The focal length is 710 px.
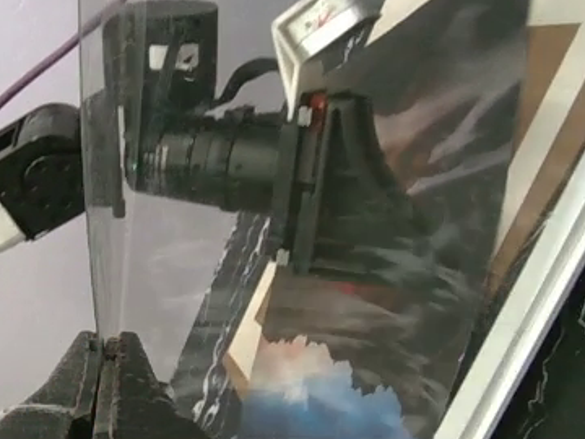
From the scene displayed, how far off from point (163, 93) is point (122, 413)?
1.129 feet

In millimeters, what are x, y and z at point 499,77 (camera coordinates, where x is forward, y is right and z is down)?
(531, 137, -97)

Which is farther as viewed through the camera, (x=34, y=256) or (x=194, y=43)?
(x=34, y=256)

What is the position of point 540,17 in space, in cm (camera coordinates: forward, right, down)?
(52.0, 15.9, -13.3)

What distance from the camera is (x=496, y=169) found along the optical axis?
498 millimetres

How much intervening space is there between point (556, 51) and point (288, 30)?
0.189m

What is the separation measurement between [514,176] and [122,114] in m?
0.248

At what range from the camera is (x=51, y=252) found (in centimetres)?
83.0

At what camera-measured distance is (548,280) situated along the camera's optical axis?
0.399 metres

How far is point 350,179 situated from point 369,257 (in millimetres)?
48

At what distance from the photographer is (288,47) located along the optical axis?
400mm

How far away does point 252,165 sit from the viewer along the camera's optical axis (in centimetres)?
41.4

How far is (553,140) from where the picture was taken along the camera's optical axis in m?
0.466

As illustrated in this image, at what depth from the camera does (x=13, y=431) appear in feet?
0.272

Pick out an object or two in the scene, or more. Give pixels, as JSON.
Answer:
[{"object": "clear pane", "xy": [264, 77]}]

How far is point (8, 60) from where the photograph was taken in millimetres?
774
